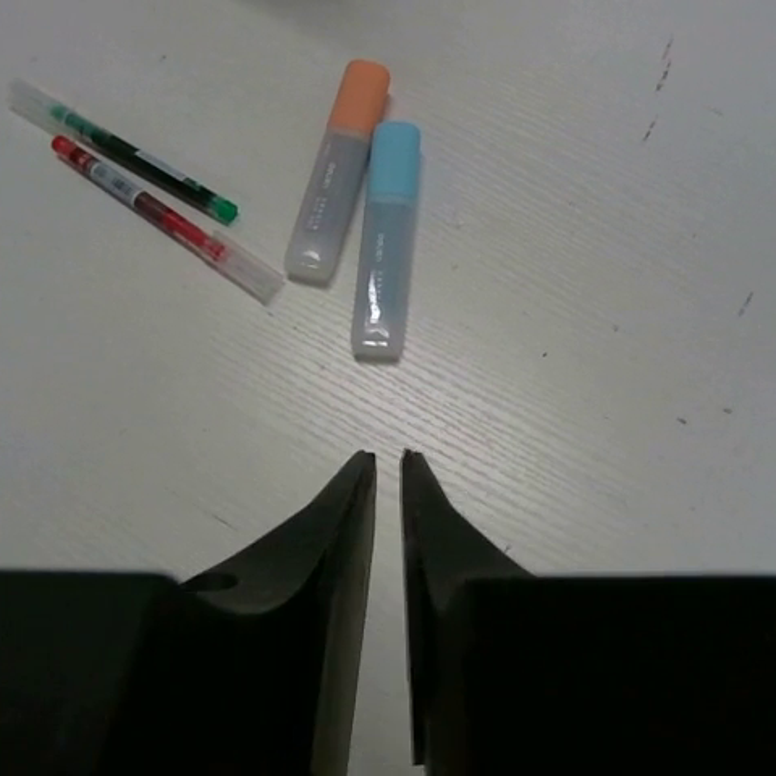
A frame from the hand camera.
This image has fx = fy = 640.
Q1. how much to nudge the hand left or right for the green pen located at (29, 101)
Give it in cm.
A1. 19.7 centimetres left.

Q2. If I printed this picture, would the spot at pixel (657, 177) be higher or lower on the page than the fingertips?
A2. In the picture, the spot at pixel (657, 177) appears higher than the fingertips.

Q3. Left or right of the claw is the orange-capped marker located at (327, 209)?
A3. The answer is left.

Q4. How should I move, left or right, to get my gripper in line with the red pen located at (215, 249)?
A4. Easy: left.

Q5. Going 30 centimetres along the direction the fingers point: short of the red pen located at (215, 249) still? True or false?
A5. false

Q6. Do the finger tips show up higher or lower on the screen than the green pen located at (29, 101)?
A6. In the 2D image, the finger tips appear lower than the green pen located at (29, 101).

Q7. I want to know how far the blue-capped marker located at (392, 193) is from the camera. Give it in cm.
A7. Maybe 29.9 centimetres.

